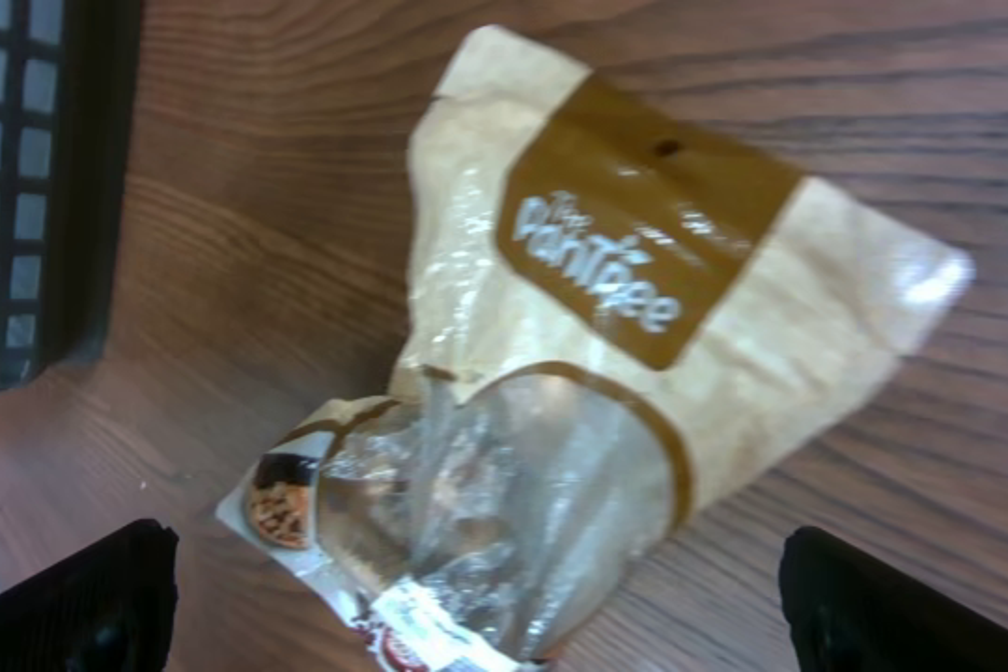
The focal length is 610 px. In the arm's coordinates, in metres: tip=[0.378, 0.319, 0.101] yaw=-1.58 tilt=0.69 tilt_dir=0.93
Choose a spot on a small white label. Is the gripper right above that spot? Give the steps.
Small white label: pixel (409, 609)
Where the gripper would land: (662, 451)
Error right in the image: about -0.078 m
Error up in the image: about -0.061 m
Image right, in the arm's axes = (cos(yaw), sin(yaw)) = (cos(-1.58), sin(-1.58)) = (-0.009, -1.000)
Image up, in the arm's axes = (-sin(yaw), cos(yaw)) = (1.000, -0.009)
Move = error right * image right + error up * image up = -0.078 * (-0.009, -1.000) + (-0.061) * (1.000, -0.009) = (-0.060, 0.079) m
Goal = tip + move = (0.378, 0.319) + (-0.060, 0.079) = (0.318, 0.398) m
Distance to move = sqrt((-0.060)^2 + 0.079^2) = 0.099 m
Lined up (within 0.02 m)? 0.099 >= 0.02, so no
